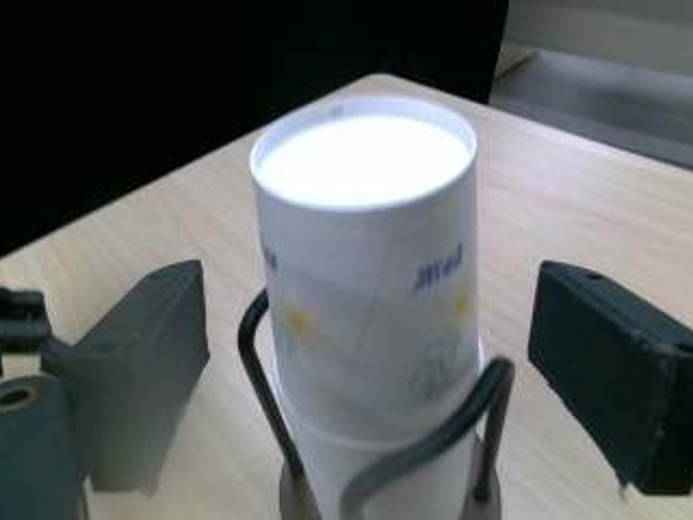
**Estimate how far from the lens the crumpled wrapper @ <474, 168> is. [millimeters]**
not in this picture

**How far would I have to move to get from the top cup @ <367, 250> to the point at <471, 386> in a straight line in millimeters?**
67

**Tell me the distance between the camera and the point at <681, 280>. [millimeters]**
317

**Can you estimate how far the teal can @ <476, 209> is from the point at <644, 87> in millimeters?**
teal can not found

